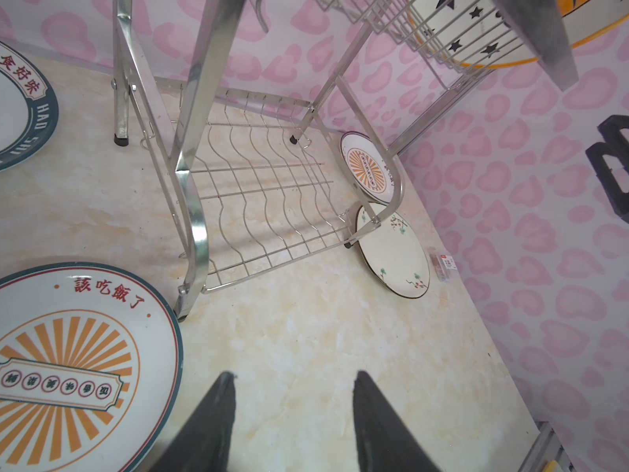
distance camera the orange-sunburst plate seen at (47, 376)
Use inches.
7.8 inches

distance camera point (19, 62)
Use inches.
10.7 inches

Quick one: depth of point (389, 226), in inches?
23.5 inches

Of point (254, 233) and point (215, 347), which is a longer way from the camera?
Point (254, 233)

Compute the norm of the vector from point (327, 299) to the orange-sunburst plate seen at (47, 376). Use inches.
12.6 inches

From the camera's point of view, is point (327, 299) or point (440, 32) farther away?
Point (327, 299)

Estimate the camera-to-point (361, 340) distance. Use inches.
16.4 inches

